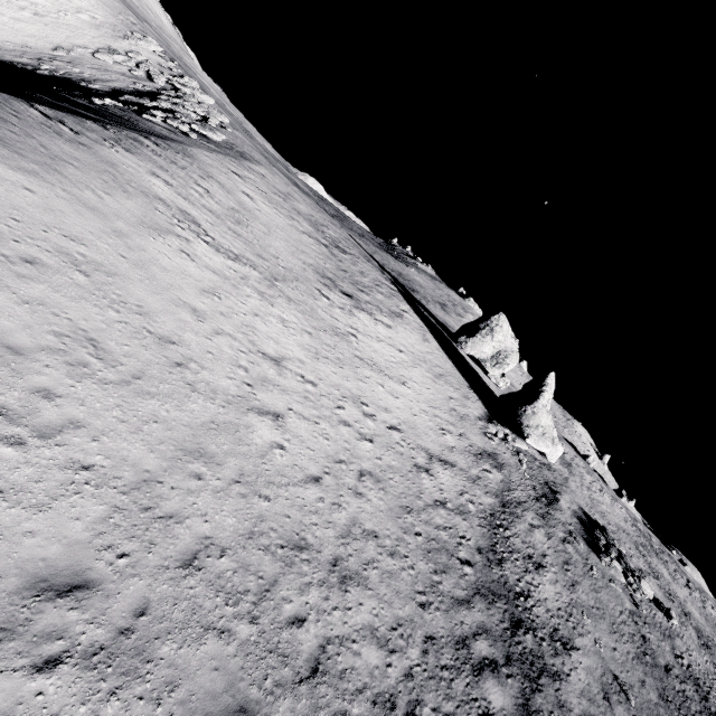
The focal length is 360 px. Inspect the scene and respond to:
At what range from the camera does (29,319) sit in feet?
28.9

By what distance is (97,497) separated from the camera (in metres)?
7.71

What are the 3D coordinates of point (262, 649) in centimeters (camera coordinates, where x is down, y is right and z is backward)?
(666, -219, -818)

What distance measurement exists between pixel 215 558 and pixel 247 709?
295cm

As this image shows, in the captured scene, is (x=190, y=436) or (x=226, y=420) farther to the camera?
(x=226, y=420)

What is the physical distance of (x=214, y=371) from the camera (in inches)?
503

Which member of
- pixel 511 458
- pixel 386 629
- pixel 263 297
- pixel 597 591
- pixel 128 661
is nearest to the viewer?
pixel 128 661

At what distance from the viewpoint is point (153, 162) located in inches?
725

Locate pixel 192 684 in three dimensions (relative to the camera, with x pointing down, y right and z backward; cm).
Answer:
(621, -314, -682)

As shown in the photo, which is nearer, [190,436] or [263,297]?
[190,436]

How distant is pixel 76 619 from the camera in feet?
20.4

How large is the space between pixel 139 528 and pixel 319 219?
34562mm

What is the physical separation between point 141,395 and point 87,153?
38.0ft

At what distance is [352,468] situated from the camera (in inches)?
598

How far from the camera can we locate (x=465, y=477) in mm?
21328

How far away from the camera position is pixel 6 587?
5824mm

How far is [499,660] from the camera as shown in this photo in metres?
13.2

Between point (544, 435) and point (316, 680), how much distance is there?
89.9ft

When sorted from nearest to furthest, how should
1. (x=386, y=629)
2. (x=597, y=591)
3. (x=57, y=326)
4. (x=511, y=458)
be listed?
(x=57, y=326) → (x=386, y=629) → (x=597, y=591) → (x=511, y=458)

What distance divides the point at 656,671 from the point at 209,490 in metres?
24.8

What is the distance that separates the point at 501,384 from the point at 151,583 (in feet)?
135

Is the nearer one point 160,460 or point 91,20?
point 160,460

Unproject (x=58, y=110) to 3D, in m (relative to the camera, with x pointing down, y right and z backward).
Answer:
(-10.95, -13.22, -15.82)
